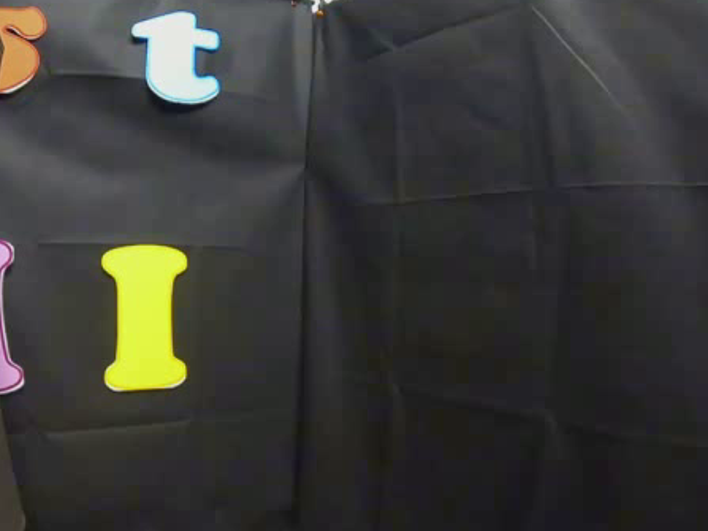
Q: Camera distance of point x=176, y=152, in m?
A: approximately 0.963 meters
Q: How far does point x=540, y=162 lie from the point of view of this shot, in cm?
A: approximately 71.6 centimeters
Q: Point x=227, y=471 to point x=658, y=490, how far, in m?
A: approximately 0.846 meters
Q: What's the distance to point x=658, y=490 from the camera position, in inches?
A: approximately 20.8 inches
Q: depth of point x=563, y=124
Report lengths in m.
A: approximately 0.688 meters
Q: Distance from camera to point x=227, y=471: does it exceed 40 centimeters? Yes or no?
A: yes
